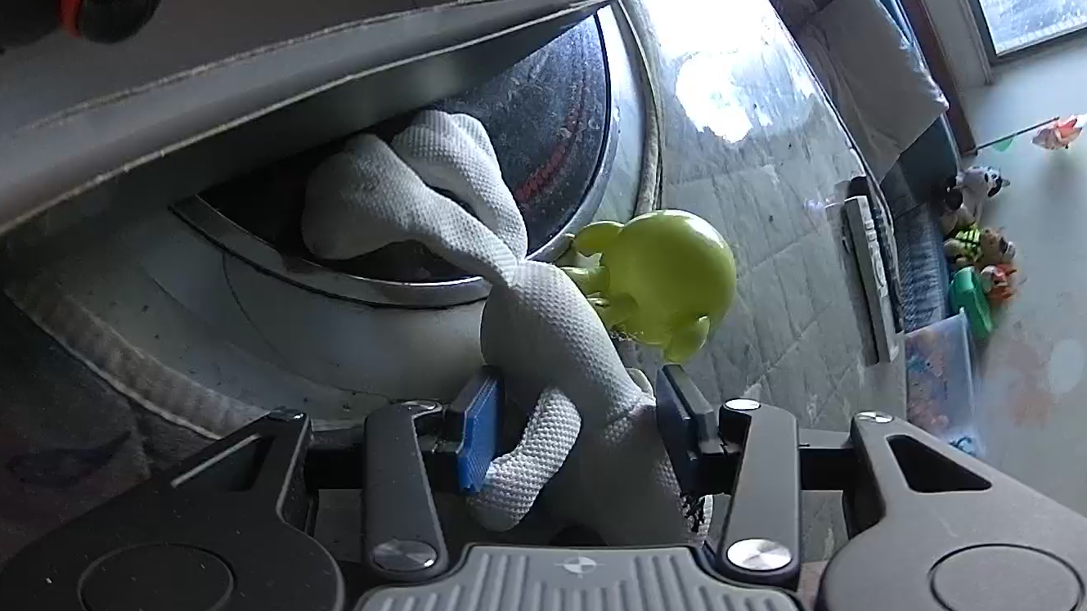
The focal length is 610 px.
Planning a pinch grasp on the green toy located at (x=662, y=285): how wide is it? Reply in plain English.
The true width of the green toy located at (x=662, y=285) is 59 millimeters.
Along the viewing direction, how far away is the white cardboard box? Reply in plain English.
The white cardboard box lies at roughly 141 millimeters from the camera.
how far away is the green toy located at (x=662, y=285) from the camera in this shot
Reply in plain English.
The range from the camera to the green toy located at (x=662, y=285) is 191 millimeters.
